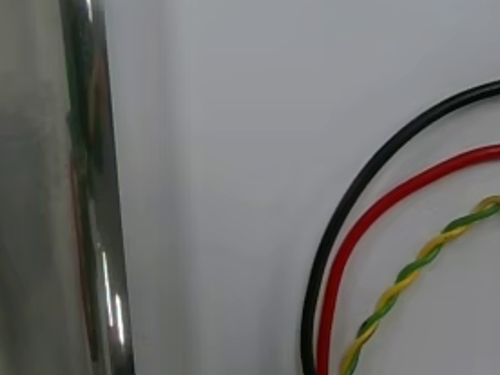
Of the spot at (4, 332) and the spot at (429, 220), the spot at (4, 332) is higher.
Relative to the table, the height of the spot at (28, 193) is 15 mm.
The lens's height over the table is 106 mm.
